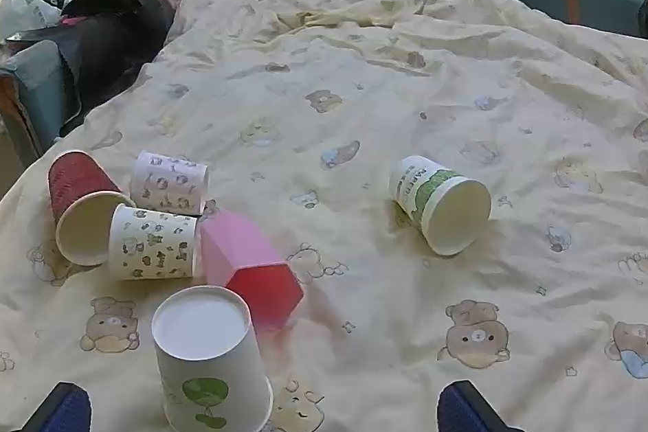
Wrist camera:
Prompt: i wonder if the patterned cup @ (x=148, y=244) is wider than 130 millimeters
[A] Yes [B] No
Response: [B]

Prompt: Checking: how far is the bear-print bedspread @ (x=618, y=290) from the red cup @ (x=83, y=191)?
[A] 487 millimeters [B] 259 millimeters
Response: [A]

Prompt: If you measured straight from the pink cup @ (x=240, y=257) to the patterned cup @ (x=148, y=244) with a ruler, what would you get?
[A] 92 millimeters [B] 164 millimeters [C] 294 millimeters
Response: [A]

